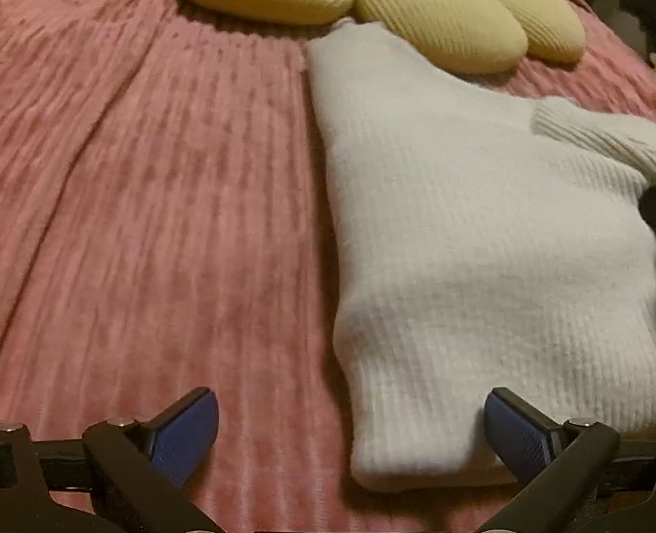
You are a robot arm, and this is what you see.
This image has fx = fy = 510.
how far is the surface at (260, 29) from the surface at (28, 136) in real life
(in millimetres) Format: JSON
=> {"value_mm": 206}
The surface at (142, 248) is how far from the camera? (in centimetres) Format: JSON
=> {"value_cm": 21}
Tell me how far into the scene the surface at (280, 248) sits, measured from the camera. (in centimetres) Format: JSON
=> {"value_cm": 23}
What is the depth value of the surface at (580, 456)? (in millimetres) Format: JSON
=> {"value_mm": 81}
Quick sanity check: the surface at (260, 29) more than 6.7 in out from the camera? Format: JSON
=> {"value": true}
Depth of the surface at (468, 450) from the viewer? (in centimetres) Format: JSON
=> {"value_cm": 15}
